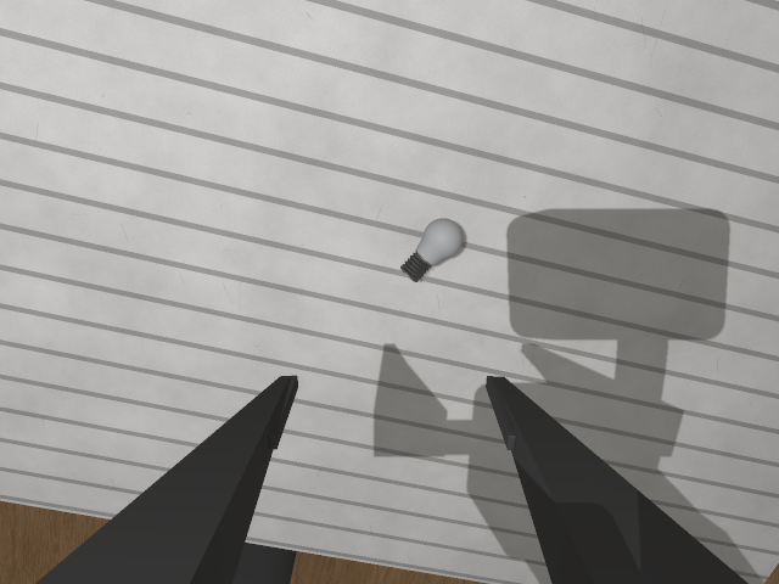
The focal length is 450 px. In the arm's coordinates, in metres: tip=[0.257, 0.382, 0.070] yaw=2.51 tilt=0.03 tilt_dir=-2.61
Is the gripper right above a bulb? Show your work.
Bulb: at (433, 247)
Spot straight below the gripper: (389, 269)
Offset right in the picture ≈ 0.024 m
Offset up in the picture ≈ 0.019 m
Picture right, in the arm's axes = (cos(yaw), sin(yaw)) = (cos(2.51), sin(2.51)) = (-0.807, 0.590)
Picture up, in the arm's axes = (-sin(yaw), cos(yaw)) = (-0.590, -0.807)
Move = offset right * picture right + offset up * picture up = 0.024 * (-0.807, 0.590) + 0.019 * (-0.590, -0.807) = (-0.031, -0.001) m
Goal = tip + move = (0.257, 0.382) + (-0.031, -0.001) = (0.226, 0.381) m
Distance to move = sqrt((-0.031)^2 + (-0.001)^2) = 0.031 m
Lined up (within 0.02 m)? 0.031 >= 0.02, so no
